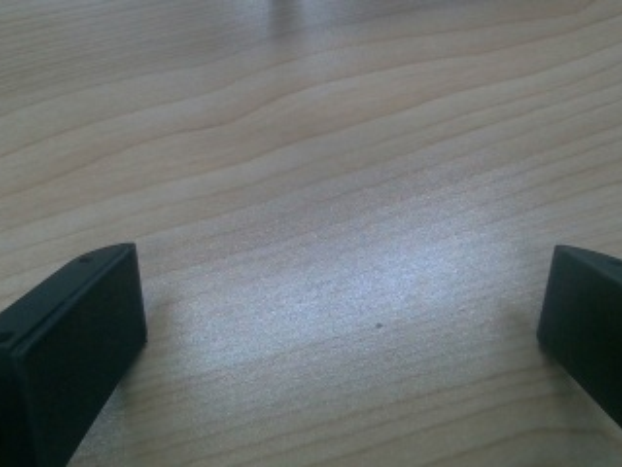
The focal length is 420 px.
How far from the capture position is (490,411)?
9.0 cm

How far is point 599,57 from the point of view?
14.1 centimetres

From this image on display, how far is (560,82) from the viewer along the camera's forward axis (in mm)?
135

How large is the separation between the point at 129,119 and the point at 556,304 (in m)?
0.120

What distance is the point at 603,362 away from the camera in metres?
0.066

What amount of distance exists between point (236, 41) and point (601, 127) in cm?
11.8

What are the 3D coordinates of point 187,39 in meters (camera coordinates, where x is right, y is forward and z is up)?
(-0.042, 0.142, 0.066)

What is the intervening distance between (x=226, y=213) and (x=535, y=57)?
0.374 feet

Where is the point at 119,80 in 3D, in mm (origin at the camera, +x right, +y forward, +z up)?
(-61, 132, 49)

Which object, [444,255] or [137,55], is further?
[137,55]

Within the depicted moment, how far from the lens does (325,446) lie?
3.38 inches

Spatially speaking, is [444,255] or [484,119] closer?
[444,255]

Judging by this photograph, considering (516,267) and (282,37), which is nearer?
(516,267)

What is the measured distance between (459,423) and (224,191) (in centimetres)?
7.9

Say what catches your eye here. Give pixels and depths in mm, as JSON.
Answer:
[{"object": "bare wooden table", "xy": [302, 146], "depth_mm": 121}]

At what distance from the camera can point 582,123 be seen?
12.7cm

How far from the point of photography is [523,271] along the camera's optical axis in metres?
0.104

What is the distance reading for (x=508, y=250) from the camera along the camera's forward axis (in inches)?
4.22
